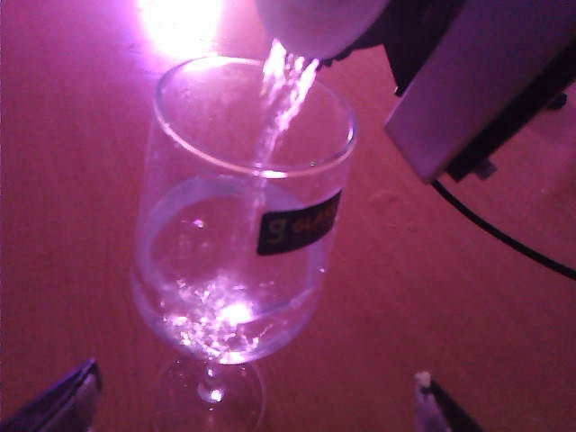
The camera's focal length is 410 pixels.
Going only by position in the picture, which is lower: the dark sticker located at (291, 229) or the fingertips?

the fingertips

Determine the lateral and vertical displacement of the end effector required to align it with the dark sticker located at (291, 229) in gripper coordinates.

8 millimeters right; 23 millimeters up

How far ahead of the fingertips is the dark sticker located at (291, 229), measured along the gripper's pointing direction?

29 millimeters

